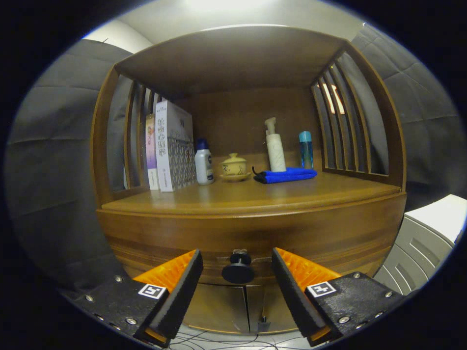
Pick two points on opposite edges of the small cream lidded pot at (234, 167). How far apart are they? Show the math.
True span: about 6.7 cm
Opposite edges: (221, 167), (247, 167)
Apparent span = 247 - 221 = 26 px
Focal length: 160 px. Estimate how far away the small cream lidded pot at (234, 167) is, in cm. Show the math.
Distance = focal length * true span / apparent span = 160 * 6.7 / 26 = 41.2 cm
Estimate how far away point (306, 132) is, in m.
0.39
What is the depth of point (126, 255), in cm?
21.7
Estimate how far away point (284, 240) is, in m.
0.18
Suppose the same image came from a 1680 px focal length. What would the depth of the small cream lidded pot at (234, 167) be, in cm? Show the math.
Distance = focal length * true span / apparent span = 1680 * 6.7 / 26 = 432.9 cm
